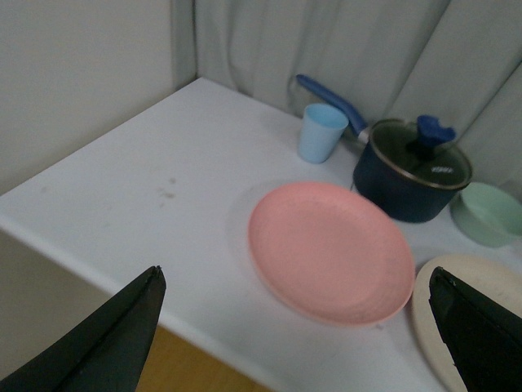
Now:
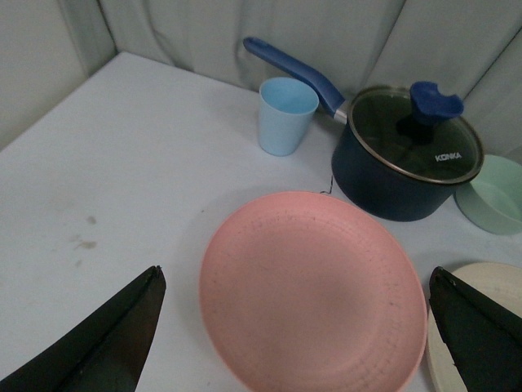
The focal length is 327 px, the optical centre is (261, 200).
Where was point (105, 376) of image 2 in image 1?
on the gripper
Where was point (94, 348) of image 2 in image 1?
on the gripper
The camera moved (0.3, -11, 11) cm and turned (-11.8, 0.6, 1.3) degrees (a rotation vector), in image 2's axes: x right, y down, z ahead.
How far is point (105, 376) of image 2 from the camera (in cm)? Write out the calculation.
Same point in image 1: it moves with the camera, so can't triangulate
Estimated depth ≈ 7.1 cm
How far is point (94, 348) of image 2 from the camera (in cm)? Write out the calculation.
Same point in image 1: it moves with the camera, so can't triangulate
Estimated depth ≈ 6.7 cm
